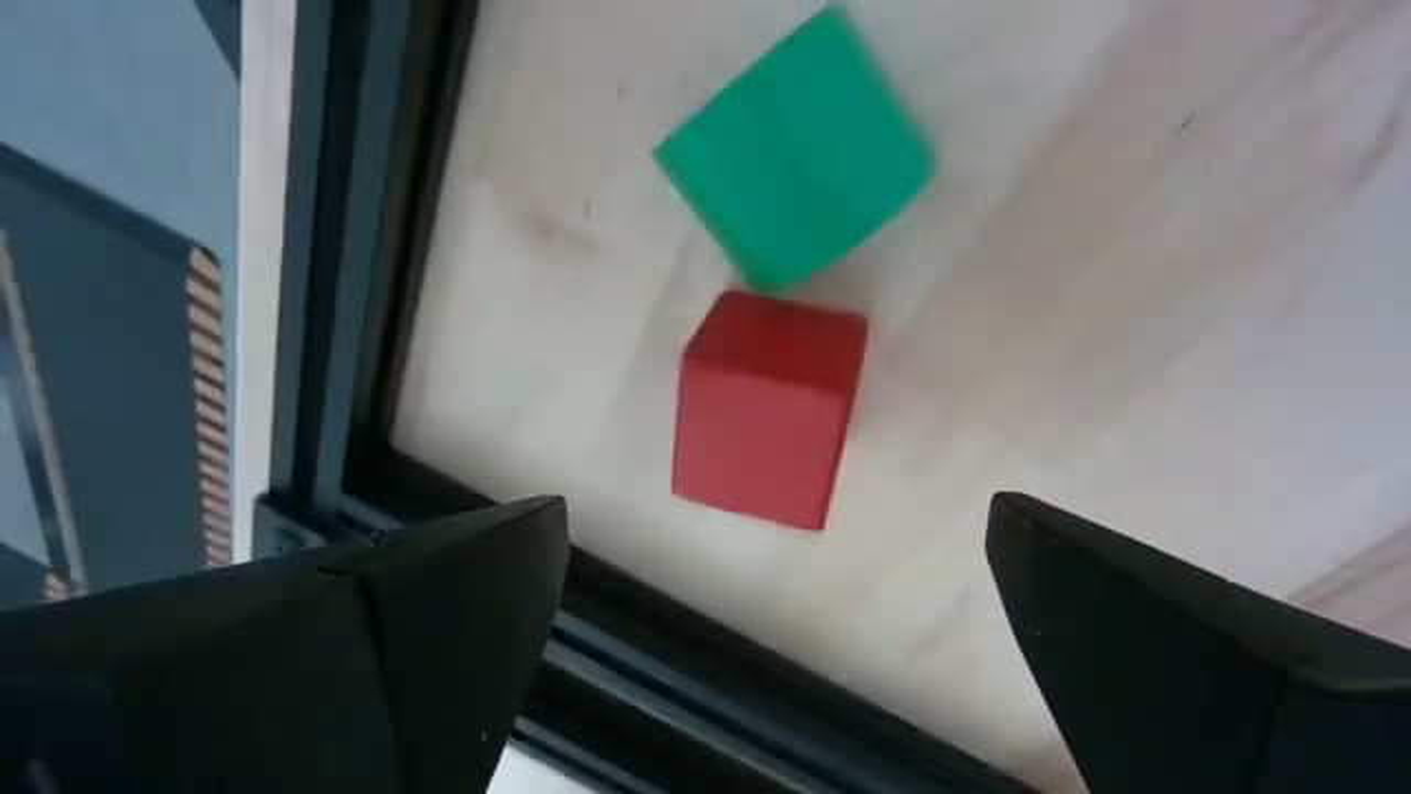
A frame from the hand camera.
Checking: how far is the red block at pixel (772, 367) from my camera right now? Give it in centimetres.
12.0cm, roughly.

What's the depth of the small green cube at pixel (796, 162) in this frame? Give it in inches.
It's 4.4in away.

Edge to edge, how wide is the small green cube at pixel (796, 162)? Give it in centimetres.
Around 3.5cm, I'd say.

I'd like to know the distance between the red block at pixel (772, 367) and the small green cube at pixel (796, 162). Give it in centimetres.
Around 3.3cm, point to point.

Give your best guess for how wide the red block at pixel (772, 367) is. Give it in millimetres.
roughly 29mm

